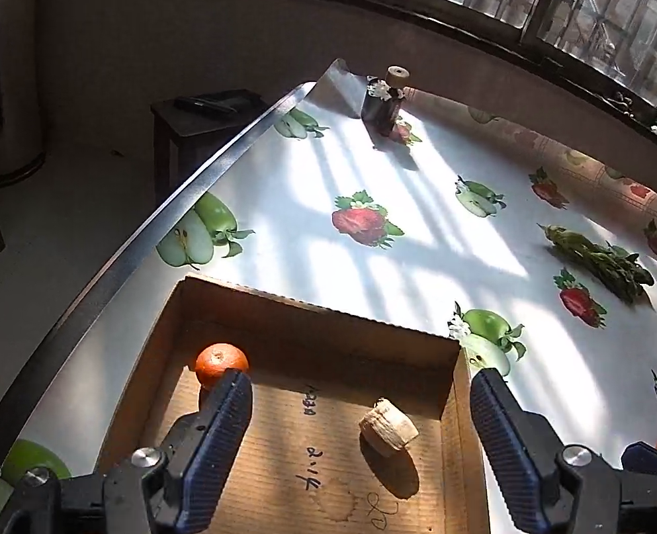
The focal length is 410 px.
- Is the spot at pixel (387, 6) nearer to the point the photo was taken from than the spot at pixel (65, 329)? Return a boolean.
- false
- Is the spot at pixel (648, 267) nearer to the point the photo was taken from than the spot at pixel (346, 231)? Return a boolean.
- false
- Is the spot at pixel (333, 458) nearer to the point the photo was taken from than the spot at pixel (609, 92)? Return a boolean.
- true
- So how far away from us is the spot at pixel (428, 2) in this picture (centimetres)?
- around 109.7 centimeters
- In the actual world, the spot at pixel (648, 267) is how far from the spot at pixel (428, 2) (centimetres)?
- around 106.8 centimeters
